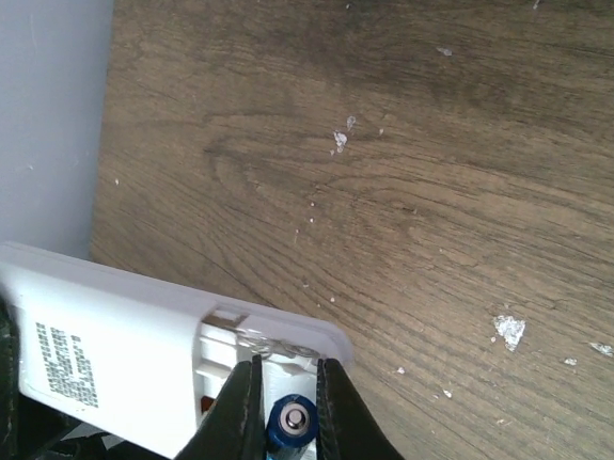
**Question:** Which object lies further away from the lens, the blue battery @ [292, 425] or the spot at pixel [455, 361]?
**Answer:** spot at pixel [455, 361]

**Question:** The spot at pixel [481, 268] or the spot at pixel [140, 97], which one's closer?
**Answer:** spot at pixel [481, 268]

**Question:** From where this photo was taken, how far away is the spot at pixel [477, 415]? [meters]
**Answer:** 0.250

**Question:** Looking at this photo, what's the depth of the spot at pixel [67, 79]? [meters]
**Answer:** 0.512

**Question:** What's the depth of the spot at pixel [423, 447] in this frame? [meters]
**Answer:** 0.274

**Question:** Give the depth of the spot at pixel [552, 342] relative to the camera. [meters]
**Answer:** 0.222

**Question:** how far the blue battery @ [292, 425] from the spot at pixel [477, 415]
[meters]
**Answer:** 0.210

